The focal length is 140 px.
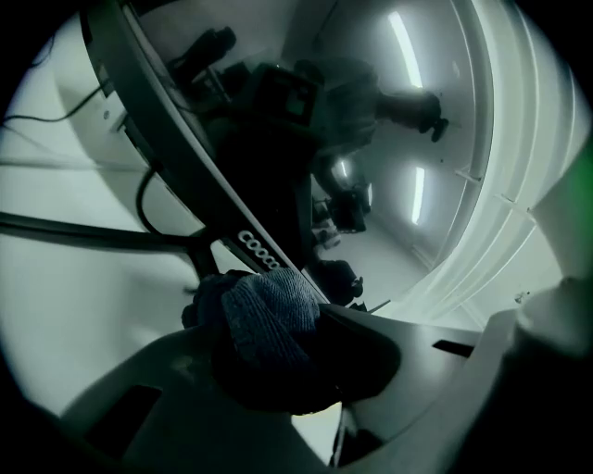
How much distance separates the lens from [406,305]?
2.103 metres
